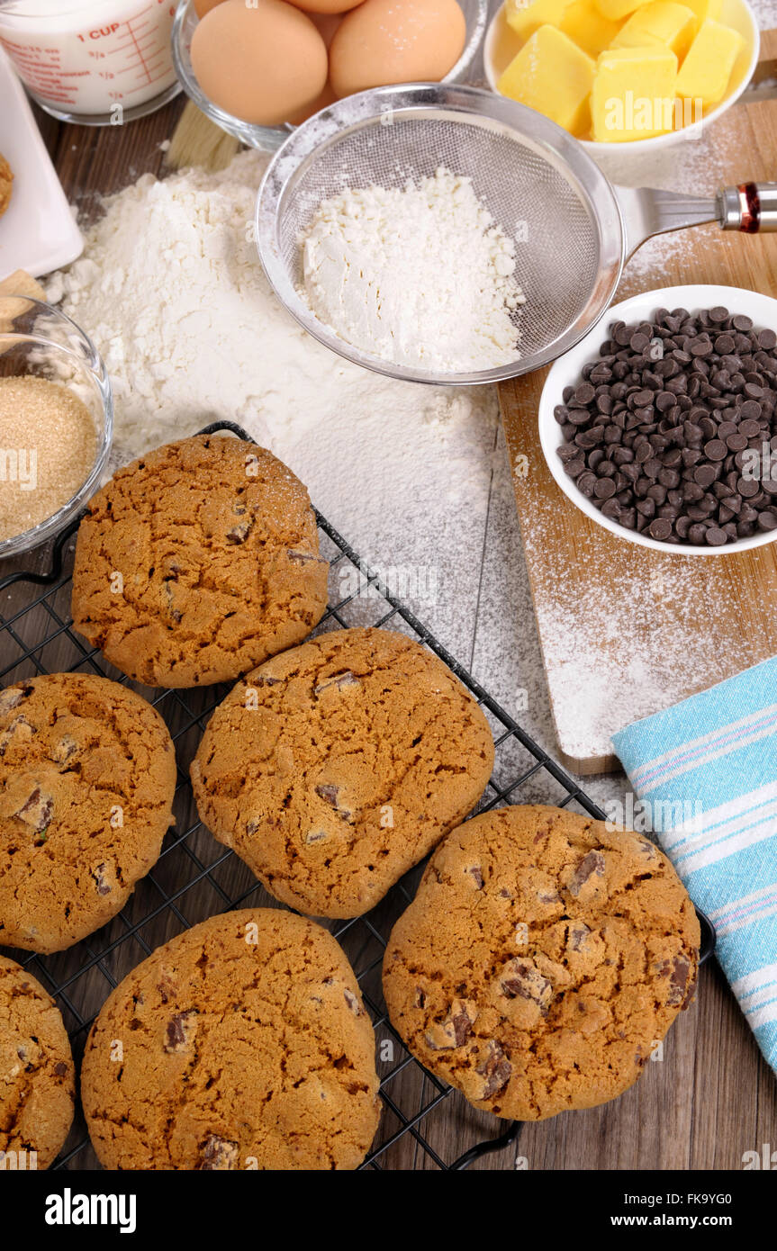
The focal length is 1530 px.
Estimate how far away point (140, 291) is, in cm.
47.0
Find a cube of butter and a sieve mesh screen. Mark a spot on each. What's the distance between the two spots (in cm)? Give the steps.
Cube of butter: at (552, 79), depth ~ 47.3 cm
Sieve mesh screen: at (494, 182), depth ~ 48.4 cm
Gap across the image ~ 3.3 cm
Depth gap = 48.4 - 47.3 = 1.1 cm
Straight-line distance = sqrt(gap across the image**2 + depth gap**2) = sqrt(3.3**2 + 1.1**2) = 3.5 cm
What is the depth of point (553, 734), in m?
0.446
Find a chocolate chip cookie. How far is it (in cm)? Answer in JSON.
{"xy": [541, 961], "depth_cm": 38.7}
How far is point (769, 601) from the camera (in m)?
0.441
